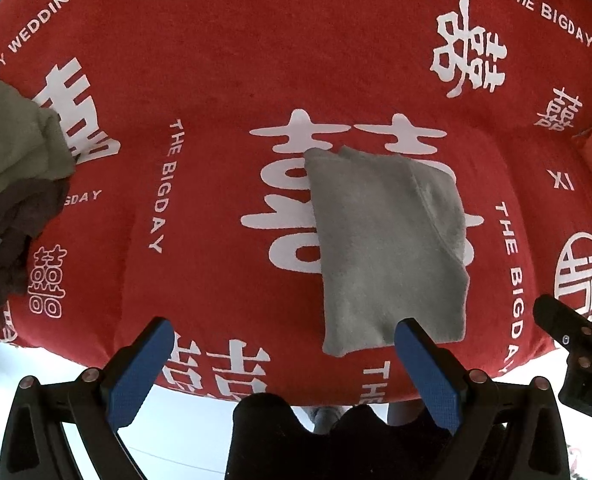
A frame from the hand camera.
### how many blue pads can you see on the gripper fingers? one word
Two

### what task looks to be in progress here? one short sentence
It looks like clothes or cloths are being folded or sorted.

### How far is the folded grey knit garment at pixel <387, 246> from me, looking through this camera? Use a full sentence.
The camera sees the folded grey knit garment at pixel <387, 246> at a depth of 32.1 centimetres.

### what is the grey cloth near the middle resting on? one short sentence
The grey cloth is on a red fabric with white lettering.

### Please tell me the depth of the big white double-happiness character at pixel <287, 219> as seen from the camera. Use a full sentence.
The distance from the camera to the big white double-happiness character at pixel <287, 219> is 40.1 centimetres.

